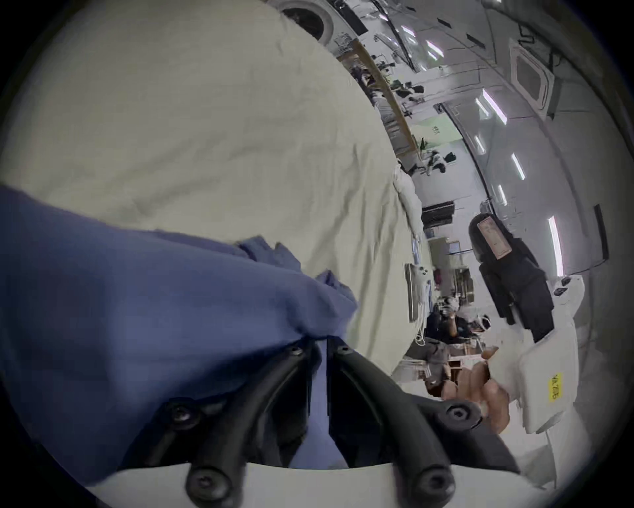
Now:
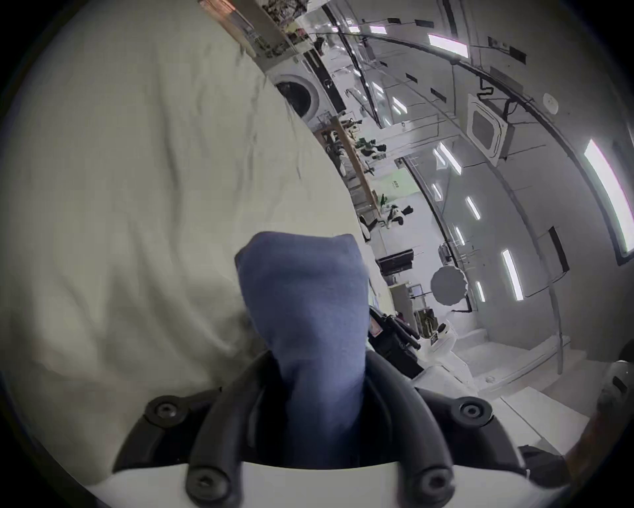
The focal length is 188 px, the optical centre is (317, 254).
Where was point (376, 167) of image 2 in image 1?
[414, 111]
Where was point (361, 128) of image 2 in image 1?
[395, 72]
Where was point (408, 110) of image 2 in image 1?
[445, 55]
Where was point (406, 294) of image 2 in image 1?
[445, 249]
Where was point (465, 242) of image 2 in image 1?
[507, 202]
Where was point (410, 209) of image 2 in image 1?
[452, 157]
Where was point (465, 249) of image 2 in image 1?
[507, 210]
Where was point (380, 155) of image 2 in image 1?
[418, 97]
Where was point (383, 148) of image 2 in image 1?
[421, 89]
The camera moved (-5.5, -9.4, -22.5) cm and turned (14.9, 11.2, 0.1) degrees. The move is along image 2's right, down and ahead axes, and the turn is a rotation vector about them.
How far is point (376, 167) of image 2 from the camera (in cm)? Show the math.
Match in image 1: (414, 111)
Lens distortion: too large to triangulate
Depth ≈ 666.7 cm
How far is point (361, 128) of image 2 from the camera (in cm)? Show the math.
Match in image 1: (395, 72)
Lens distortion: too large to triangulate
Depth ≈ 627.4 cm
